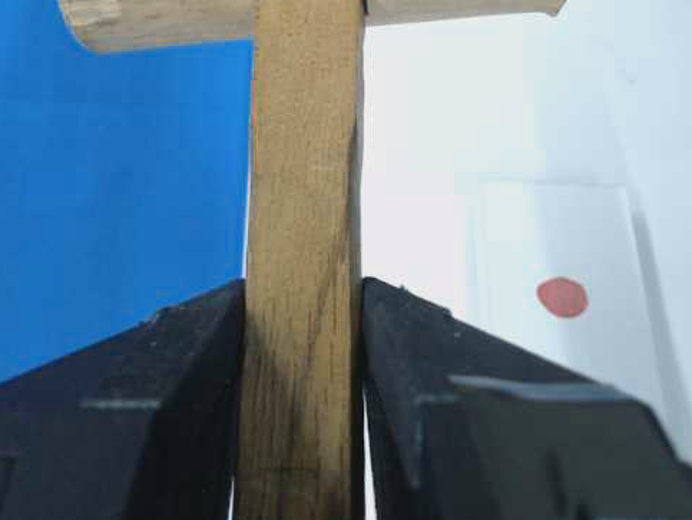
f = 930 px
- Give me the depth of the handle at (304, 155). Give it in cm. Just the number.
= 13.9
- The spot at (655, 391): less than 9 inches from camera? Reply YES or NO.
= NO
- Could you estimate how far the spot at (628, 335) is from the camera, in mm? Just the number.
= 319
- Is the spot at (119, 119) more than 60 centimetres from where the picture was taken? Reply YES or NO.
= NO
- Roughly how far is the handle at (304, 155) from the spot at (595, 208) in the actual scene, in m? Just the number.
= 0.229
